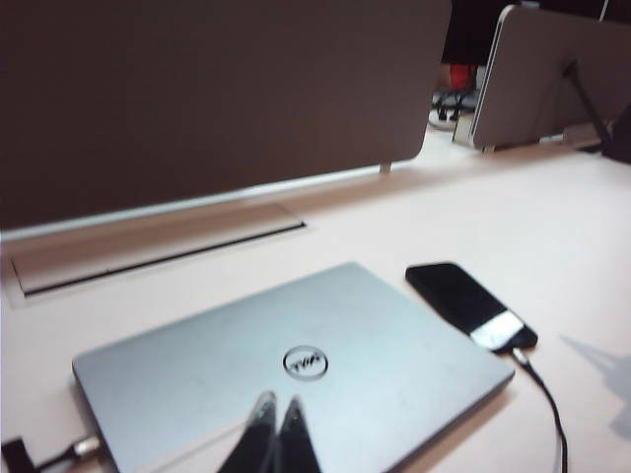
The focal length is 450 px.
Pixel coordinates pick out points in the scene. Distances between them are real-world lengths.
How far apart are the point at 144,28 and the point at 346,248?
0.38 metres

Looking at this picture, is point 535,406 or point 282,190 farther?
point 282,190

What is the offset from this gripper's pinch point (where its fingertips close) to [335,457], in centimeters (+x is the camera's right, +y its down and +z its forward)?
(1.8, 11.7, 22.2)

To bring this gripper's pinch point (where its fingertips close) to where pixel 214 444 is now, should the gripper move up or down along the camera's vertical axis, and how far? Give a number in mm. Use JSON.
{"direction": "down", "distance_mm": 108}

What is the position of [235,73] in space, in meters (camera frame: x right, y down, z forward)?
(-0.126, -0.233, 0.635)

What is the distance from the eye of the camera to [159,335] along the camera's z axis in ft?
1.35

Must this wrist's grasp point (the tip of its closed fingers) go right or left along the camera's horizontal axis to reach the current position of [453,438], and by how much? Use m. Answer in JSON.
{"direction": "right", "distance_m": 0.114}

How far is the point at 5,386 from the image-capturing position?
36.7 centimetres

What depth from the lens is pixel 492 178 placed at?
1004 mm

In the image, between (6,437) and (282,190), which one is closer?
(6,437)

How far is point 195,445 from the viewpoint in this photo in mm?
314

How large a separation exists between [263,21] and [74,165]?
1.036 feet

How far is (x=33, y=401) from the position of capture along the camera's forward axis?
35.7 centimetres

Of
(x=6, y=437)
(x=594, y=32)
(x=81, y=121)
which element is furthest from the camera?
(x=594, y=32)

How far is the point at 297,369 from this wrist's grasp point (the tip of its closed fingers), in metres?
0.30

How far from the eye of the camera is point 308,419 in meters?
0.34

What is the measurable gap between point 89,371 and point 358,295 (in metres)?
0.27

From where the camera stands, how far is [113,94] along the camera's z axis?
553mm

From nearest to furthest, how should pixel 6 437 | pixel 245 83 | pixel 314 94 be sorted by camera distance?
1. pixel 6 437
2. pixel 245 83
3. pixel 314 94

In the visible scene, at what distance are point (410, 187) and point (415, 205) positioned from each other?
9.2cm

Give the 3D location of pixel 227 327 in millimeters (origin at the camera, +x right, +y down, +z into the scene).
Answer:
(-93, 86, 430)

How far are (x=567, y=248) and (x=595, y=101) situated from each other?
95.9 cm

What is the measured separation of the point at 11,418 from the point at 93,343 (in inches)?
3.64

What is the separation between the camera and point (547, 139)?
143.1 cm

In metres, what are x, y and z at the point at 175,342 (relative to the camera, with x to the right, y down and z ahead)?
(-0.134, 0.095, 0.405)

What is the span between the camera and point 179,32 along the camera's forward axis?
564mm

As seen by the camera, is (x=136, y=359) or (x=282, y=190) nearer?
(x=136, y=359)
